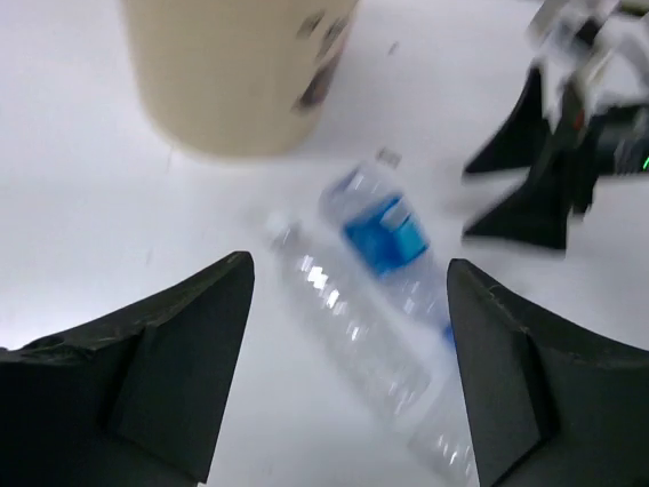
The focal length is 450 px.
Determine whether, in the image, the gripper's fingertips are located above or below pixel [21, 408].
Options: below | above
above
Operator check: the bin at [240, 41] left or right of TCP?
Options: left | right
left
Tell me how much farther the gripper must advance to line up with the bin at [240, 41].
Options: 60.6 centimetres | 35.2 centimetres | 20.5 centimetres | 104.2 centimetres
20.5 centimetres
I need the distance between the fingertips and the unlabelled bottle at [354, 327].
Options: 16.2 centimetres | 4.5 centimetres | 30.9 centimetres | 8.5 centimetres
30.9 centimetres
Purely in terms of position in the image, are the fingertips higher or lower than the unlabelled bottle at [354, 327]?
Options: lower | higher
higher
